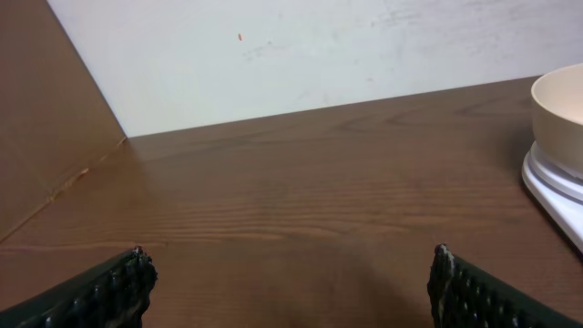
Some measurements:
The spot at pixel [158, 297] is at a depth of 12 inches.
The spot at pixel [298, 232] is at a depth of 13 inches.
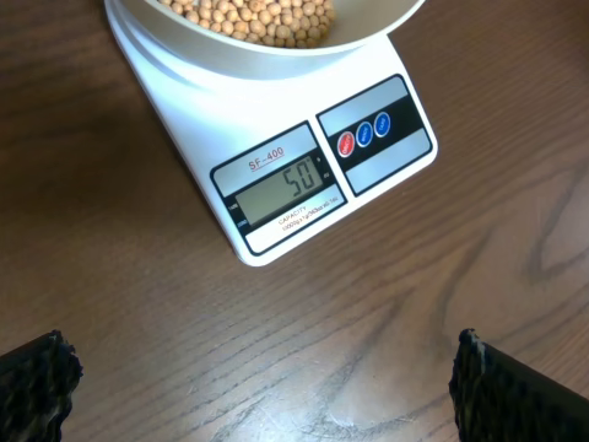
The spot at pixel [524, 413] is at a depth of 3 inches.
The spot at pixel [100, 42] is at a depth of 9 inches.
